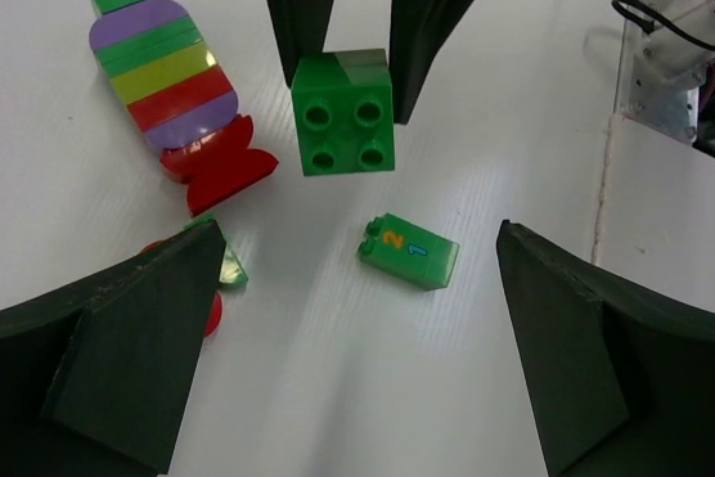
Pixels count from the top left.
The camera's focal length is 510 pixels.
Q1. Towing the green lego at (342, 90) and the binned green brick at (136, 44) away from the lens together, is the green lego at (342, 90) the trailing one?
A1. Yes.

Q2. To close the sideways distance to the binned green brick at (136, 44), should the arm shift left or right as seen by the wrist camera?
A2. Left.

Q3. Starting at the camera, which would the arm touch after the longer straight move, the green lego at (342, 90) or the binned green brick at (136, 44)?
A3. The binned green brick.

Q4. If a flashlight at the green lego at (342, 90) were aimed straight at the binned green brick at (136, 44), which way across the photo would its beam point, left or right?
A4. Left.

